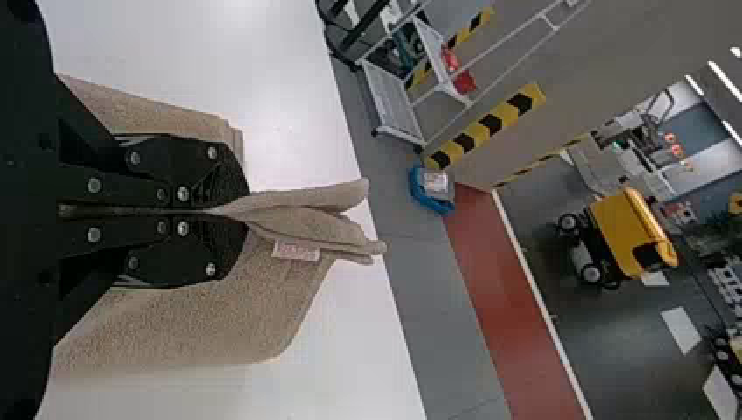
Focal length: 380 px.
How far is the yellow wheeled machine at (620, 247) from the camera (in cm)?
338.8
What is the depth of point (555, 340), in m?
2.539
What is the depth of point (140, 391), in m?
0.247
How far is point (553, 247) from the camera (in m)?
3.415
